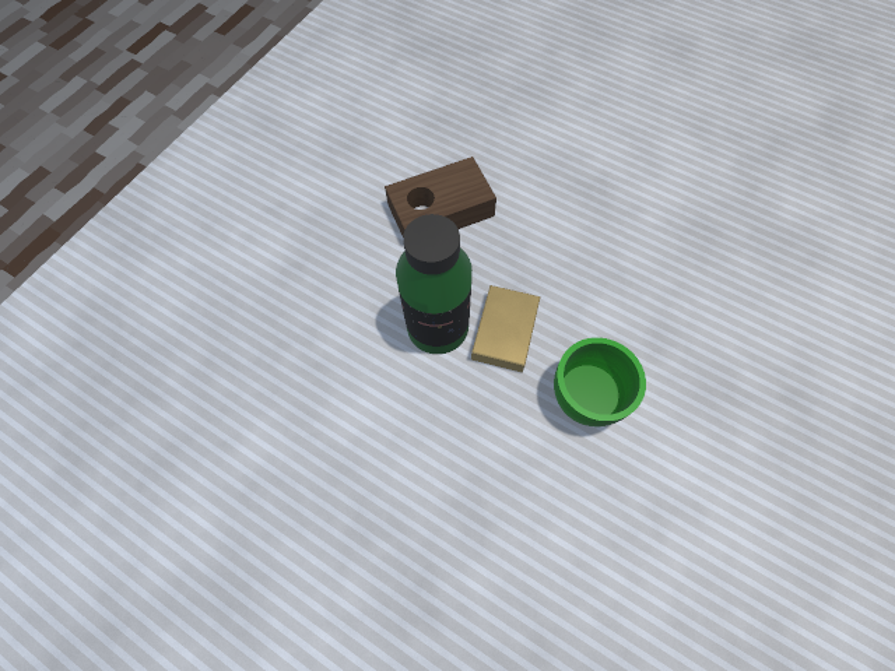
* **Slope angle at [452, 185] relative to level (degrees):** 0
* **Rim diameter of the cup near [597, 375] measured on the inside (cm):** 4.6
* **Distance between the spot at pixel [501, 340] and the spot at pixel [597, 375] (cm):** 6.9
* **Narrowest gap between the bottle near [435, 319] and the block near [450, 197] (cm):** 4.8
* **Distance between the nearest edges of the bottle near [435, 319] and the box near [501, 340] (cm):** 0.7
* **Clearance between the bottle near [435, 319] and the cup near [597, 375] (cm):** 6.6
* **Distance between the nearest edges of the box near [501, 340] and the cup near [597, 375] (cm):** 2.1
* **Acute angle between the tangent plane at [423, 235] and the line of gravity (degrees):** 90
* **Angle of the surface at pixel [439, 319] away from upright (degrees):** 0
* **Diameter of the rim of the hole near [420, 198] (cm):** 2.1
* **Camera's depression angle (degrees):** 67
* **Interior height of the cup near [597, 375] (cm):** 3.0
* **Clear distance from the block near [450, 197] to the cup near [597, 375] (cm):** 13.3
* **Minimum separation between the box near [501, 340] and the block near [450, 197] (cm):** 6.2
